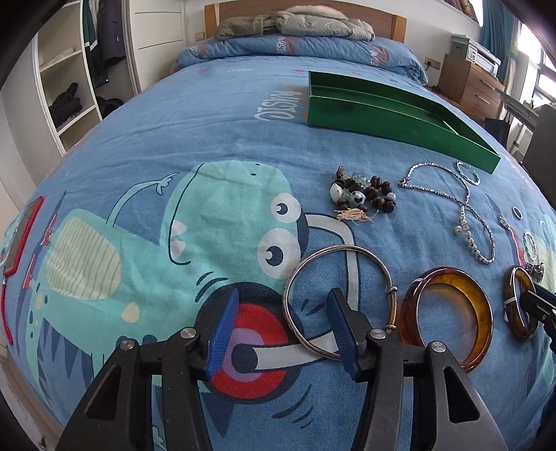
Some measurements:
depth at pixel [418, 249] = 127 mm.
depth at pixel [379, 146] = 196 mm.
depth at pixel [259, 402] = 80 mm.
